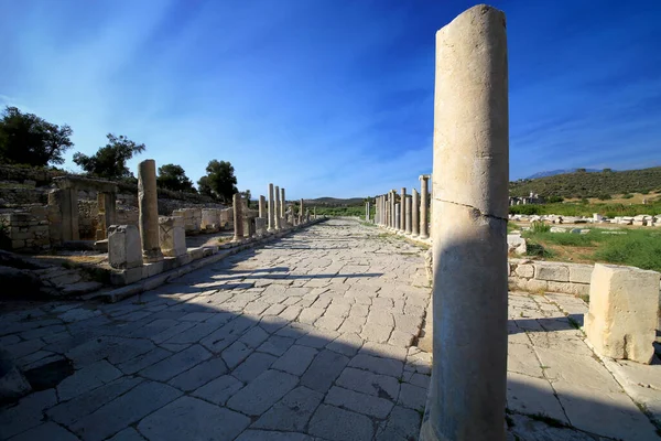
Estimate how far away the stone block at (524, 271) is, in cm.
520.3
